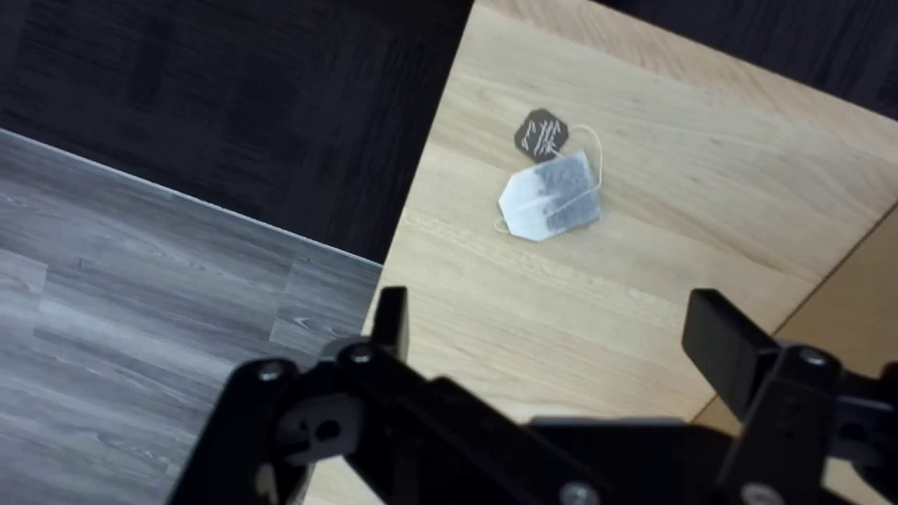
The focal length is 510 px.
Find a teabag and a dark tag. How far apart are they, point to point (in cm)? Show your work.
Teabag: pixel (550, 195), depth ~ 31.6 cm
Dark tag: pixel (541, 137), depth ~ 31.3 cm
Difference across the image ~ 3.5 cm
Depth difference = 31.6 - 31.3 = 0.3 cm
Distance = sqrt(difference across the image**2 + depth difference**2) = sqrt(3.5**2 + 0.3**2) = 3.5 cm
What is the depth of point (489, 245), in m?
0.327
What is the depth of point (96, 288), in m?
1.208
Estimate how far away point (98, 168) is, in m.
1.159
